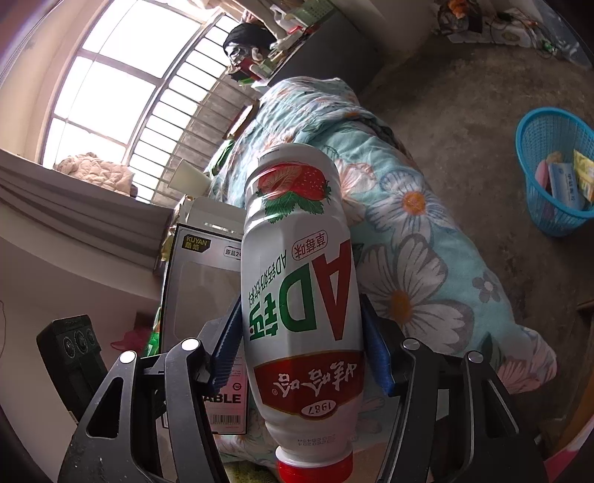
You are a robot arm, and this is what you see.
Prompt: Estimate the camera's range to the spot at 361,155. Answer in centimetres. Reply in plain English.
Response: The distance from the camera to the spot at 361,155 is 17.2 cm.

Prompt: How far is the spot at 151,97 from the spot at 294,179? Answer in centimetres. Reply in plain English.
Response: The spot at 151,97 and the spot at 294,179 sit about 253.0 cm from each other.

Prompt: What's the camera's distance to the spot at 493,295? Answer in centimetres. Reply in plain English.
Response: From where the picture was taken, the spot at 493,295 is about 8.2 cm away.

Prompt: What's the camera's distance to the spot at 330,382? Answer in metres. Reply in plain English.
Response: The range from the camera to the spot at 330,382 is 0.080 m.

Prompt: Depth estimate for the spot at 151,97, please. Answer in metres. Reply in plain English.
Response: The distance from the camera to the spot at 151,97 is 1.547 m.

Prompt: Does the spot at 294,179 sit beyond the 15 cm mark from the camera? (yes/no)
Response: no

